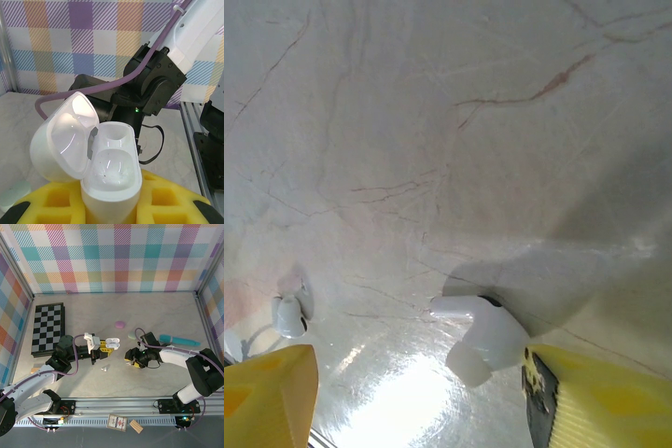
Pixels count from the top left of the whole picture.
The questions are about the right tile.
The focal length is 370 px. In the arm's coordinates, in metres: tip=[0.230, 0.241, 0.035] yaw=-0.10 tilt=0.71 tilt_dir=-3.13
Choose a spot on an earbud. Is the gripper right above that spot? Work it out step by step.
Earbud: pixel (482, 337)
Going straight down, the gripper lands at: (463, 318)
Offset right in the picture ≈ 0.009 m
Offset up in the picture ≈ 0.002 m
Picture right, in the arm's axes = (cos(yaw), sin(yaw)) = (cos(-0.10), sin(-0.10)) = (0.995, -0.100)
Picture up, in the arm's axes = (-sin(yaw), cos(yaw)) = (0.100, 0.995)
Move = offset right · picture right + offset up · picture up = 0.009 · (0.995, -0.100) + 0.002 · (0.100, 0.995) = (0.009, 0.001) m
Target = tip + move = (0.230, 0.241) + (0.009, 0.001) = (0.239, 0.242) m
Distance to move = √(0.009² + 0.001²) = 0.009 m
Lined up (within 0.02 m)? 0.009 < 0.02, so yes
